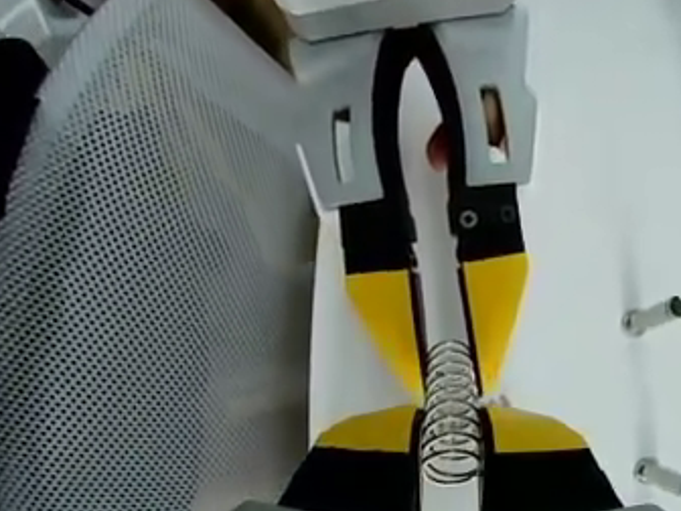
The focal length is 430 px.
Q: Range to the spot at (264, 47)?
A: roughly 0.266 meters
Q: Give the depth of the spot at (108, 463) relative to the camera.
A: roughly 0.182 meters
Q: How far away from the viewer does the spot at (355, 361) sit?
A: roughly 0.246 meters
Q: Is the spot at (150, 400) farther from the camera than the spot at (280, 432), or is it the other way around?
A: the spot at (280, 432)
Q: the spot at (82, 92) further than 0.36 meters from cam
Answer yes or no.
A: no
